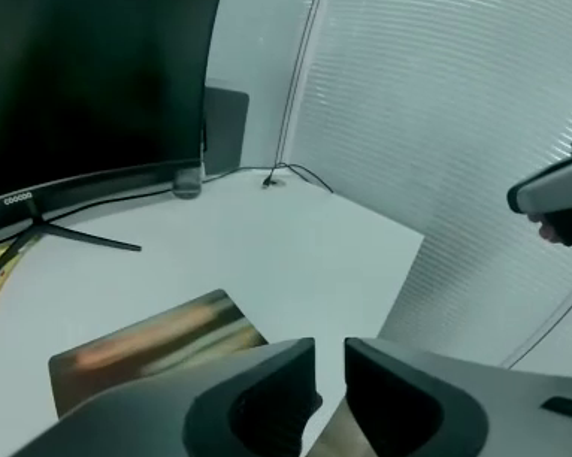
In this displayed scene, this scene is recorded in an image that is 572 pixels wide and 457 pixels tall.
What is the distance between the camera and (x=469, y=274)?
21.26 inches

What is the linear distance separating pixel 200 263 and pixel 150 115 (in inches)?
9.78

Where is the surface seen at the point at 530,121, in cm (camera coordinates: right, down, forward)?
(60.8, -28.8, 33.2)

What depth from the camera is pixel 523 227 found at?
407 millimetres

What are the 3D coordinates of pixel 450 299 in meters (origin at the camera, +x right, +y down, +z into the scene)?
(0.536, 0.243, 0.600)

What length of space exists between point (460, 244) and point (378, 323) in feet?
1.542

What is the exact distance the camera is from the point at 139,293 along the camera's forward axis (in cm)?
28.6

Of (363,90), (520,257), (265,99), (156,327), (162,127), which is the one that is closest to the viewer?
(156,327)

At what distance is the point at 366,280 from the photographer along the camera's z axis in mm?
373

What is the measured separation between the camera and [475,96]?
0.413 m

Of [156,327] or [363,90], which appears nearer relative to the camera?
[156,327]

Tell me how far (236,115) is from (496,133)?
71.9 cm

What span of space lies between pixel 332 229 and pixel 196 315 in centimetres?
34.9

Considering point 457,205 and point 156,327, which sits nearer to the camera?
point 156,327

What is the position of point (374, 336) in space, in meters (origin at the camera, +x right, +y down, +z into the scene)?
(0.115, 0.149, 0.271)

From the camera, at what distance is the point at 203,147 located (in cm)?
50.9

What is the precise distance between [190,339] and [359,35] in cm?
87.6

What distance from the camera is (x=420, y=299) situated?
675 mm

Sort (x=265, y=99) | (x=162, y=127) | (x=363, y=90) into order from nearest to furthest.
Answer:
(x=162, y=127), (x=363, y=90), (x=265, y=99)

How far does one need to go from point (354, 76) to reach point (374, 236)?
1.714ft

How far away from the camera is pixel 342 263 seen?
1.339ft

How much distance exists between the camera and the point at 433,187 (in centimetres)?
56.0

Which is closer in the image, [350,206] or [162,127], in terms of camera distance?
[162,127]
